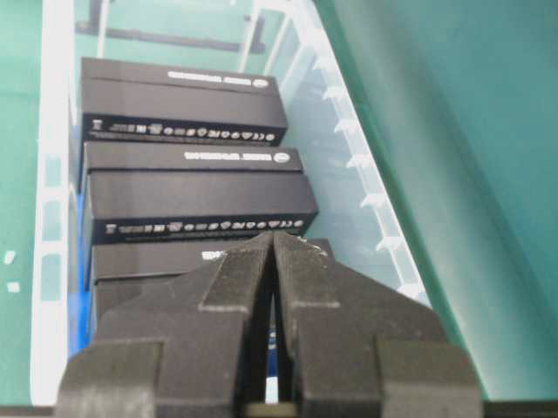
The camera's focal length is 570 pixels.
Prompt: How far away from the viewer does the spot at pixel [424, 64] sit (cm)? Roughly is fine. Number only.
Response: 61

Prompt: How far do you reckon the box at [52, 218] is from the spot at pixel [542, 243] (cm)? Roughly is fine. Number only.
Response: 39

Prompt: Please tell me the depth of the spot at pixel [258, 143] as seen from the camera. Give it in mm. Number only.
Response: 422

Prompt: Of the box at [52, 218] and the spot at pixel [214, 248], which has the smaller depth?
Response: box at [52, 218]

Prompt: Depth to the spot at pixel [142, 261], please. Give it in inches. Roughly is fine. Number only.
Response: 12

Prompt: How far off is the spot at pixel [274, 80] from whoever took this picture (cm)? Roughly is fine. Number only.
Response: 44

